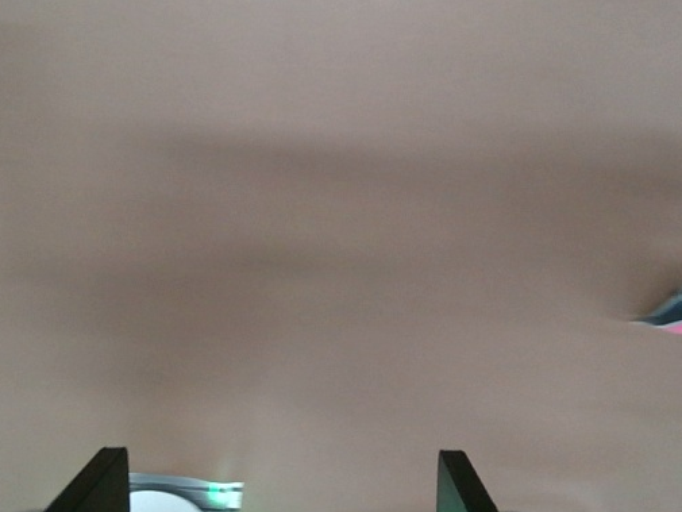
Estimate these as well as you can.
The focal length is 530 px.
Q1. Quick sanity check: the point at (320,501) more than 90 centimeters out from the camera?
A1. No.

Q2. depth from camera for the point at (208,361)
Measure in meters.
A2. 0.605 meters.

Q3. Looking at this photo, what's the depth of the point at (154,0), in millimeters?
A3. 456 millimeters.

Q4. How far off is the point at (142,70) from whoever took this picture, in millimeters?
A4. 477 millimeters.

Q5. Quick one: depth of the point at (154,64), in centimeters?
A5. 47.6 centimeters.

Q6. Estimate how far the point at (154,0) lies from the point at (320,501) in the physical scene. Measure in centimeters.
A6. 63.3 centimeters.

